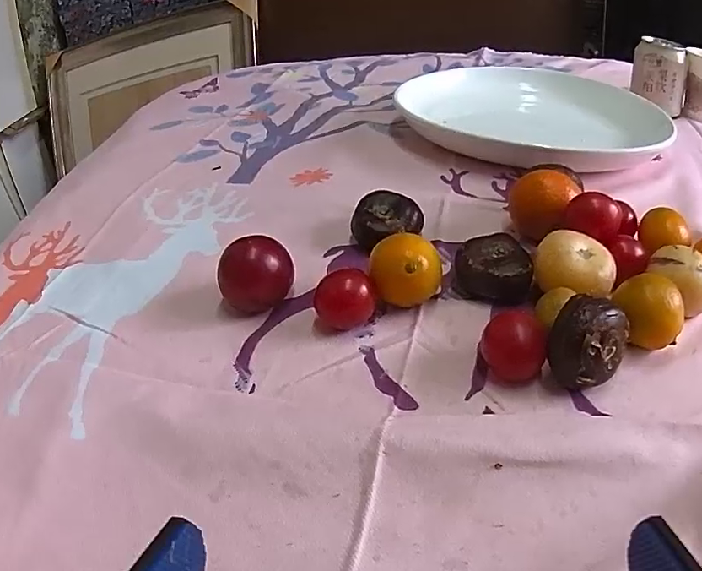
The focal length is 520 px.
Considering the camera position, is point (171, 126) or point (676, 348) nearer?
point (676, 348)

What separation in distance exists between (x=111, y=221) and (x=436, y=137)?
0.847ft

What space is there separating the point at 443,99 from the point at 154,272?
329 millimetres

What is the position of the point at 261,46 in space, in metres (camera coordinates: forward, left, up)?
(1.242, 0.242, 0.625)

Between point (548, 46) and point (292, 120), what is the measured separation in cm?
94.3

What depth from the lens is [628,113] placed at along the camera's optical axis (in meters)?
0.447

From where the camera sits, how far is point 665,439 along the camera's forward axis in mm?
174

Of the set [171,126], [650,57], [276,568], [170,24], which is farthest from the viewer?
[170,24]

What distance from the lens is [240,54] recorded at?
1.208m

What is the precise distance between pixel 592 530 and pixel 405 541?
6.7 centimetres

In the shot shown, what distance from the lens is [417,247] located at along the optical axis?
251 millimetres

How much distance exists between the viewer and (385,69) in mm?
645

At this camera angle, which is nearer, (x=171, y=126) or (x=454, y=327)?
(x=454, y=327)

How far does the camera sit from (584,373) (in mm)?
195

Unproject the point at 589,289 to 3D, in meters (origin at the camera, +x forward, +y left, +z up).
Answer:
(0.232, -0.114, 0.001)

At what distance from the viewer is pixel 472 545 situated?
0.157 meters

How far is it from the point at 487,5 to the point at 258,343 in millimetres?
1193

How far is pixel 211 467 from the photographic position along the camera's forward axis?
7.69 inches

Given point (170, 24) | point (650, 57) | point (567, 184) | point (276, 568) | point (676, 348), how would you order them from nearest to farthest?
point (276, 568)
point (676, 348)
point (567, 184)
point (650, 57)
point (170, 24)

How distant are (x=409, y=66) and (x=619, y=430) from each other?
584 millimetres

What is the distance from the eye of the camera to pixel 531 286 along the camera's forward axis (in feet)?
0.827

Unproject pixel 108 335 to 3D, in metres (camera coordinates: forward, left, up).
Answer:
(0.271, 0.138, -0.023)

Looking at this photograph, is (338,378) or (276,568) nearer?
(276,568)
